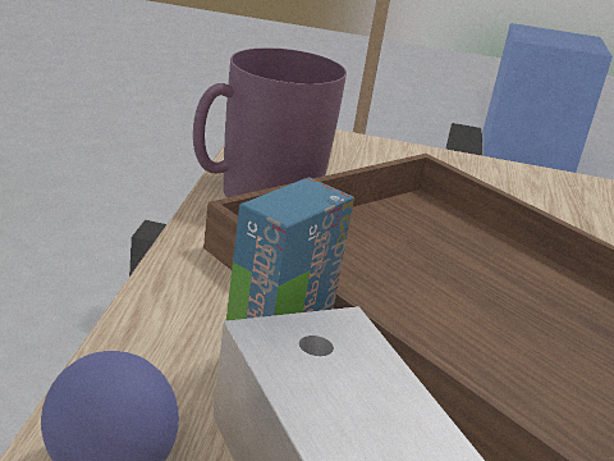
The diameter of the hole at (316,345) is 0.7 inches.
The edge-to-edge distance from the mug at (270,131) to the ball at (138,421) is 11.2 inches.
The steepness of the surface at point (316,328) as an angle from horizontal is 0 degrees.
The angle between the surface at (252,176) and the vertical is 4 degrees.
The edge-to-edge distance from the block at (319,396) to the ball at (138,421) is 1.3 inches.
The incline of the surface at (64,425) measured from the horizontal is 64 degrees.
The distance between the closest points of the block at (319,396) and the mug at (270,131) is 9.1 inches.
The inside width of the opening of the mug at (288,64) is 3.6 inches.
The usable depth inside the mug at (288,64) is 4.5 inches.
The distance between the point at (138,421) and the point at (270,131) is 13.2 inches.
